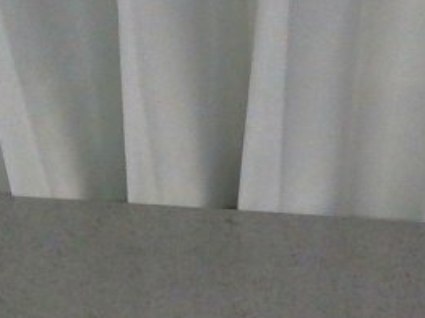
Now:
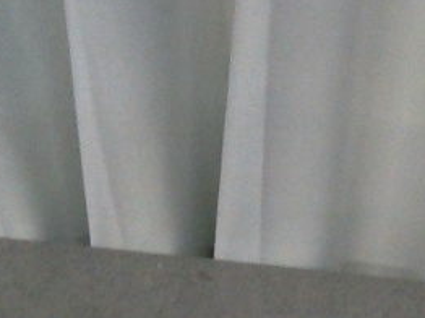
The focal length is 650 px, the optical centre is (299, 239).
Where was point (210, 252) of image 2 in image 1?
[234, 204]
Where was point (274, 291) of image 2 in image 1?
[293, 232]
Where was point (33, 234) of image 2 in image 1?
[77, 194]
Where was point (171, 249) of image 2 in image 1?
[199, 203]
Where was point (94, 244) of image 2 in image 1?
[132, 200]
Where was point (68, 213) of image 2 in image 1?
[107, 175]
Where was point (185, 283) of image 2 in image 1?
[215, 228]
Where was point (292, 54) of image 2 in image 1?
[308, 20]
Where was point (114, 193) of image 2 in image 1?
[152, 151]
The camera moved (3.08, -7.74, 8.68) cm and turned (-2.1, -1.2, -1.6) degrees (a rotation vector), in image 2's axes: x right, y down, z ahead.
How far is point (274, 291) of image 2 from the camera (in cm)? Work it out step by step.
Match in image 1: (293, 232)
Lens distortion: small
With the camera's turn undone = (293, 232) rotated by (2.1, 1.2, 1.6) degrees = (307, 208)
Disparity in y = 208 - 291 = -83 px
Pixels from centre = 208 - 239 = -31 px
Depth = (focal length × move down - pixels from centre × move ahead) / disparity = (650 × (-7.74) - (-31) × 8.68) / (-83) = (-5031 - (-269.08)) / (-83) = -4761.92 / (-83) = 57.4 cm
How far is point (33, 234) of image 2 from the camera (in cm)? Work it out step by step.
Match in image 1: (77, 194)
Lens distortion: small
With the camera's turn undone = (77, 194) rotated by (2.1, 1.2, 1.6) degrees = (93, 164)
Disparity in y = 164 - 234 = -70 px
Pixels from centre = 164 - 239 = -75 px
Depth = (focal length × move down - pixels from centre × move ahead) / disparity = (650 × (-7.74) - (-75) × 8.68) / (-70) = (-5031 - (-651)) / (-70) = -4380 / (-70) = 62.6 cm
